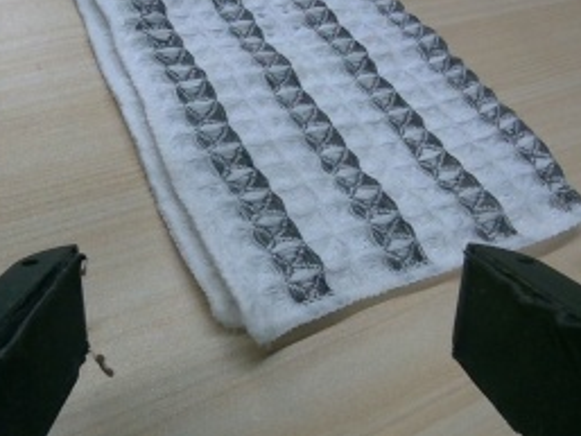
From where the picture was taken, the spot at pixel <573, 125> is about 22.2cm away.
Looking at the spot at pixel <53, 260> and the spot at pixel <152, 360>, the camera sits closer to the spot at pixel <53, 260>.
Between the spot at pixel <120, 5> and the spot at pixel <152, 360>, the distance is 14.7cm.
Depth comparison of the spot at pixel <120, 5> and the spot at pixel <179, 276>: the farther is the spot at pixel <120, 5>.
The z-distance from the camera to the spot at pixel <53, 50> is 17.7cm.
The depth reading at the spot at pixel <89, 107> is 16.7cm.
